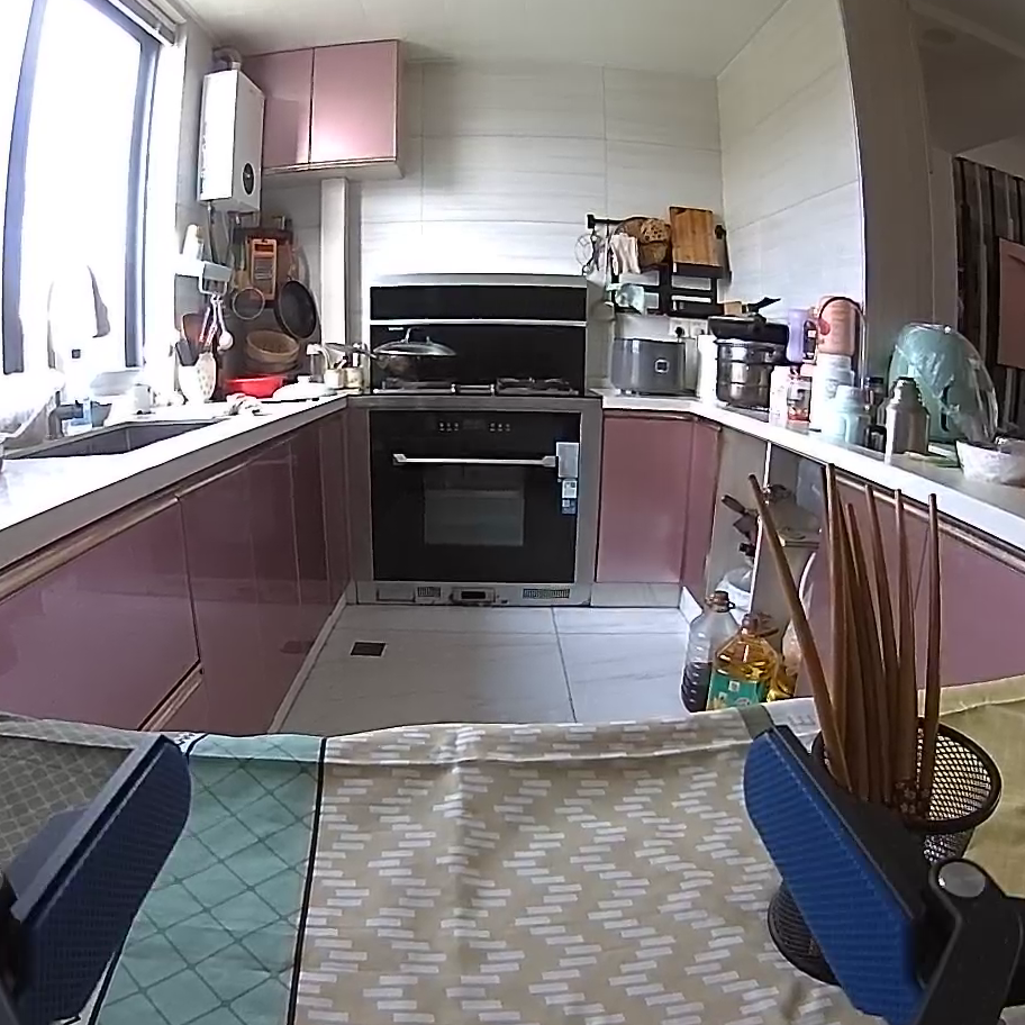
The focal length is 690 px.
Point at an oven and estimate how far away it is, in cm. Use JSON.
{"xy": [479, 499], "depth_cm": 250.1}
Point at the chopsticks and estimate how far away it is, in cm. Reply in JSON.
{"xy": [867, 623], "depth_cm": 27.9}
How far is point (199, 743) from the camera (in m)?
0.397
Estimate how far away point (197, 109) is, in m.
2.047
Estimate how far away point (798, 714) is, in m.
0.431
